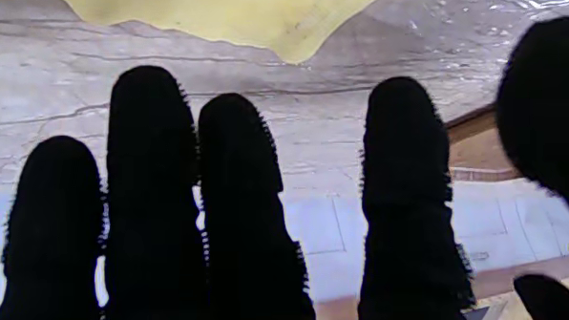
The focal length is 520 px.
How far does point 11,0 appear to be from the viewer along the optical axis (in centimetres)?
16.7

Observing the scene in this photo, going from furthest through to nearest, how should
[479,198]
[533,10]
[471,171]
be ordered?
[479,198]
[471,171]
[533,10]

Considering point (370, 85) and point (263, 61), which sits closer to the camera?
point (263, 61)

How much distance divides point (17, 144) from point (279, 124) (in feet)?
0.49

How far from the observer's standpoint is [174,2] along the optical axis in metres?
0.18

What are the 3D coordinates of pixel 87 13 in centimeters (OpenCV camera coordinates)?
(-7.1, -5.2, 18.2)

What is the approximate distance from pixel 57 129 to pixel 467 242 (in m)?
0.63

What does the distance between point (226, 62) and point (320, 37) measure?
0.04m

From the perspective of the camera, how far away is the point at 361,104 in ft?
1.04

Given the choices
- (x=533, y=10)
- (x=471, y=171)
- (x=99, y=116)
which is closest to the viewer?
(x=533, y=10)

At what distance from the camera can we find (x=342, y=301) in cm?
54.9

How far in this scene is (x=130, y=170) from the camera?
10.9cm

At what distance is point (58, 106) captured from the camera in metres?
0.25

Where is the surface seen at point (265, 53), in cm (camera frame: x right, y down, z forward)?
(-0.9, -4.8, 23.3)

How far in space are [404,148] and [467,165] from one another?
41.5 centimetres

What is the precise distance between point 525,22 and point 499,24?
0.01m

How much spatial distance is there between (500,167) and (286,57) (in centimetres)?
37.8

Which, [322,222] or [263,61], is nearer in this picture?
[263,61]

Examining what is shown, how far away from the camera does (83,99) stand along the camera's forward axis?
24.5 centimetres

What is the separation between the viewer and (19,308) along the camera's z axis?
0.337ft

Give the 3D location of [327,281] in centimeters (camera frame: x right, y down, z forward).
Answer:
(4.4, 12.5, 54.7)

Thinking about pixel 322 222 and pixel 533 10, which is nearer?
pixel 533 10

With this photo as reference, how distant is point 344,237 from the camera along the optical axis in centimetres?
59.0
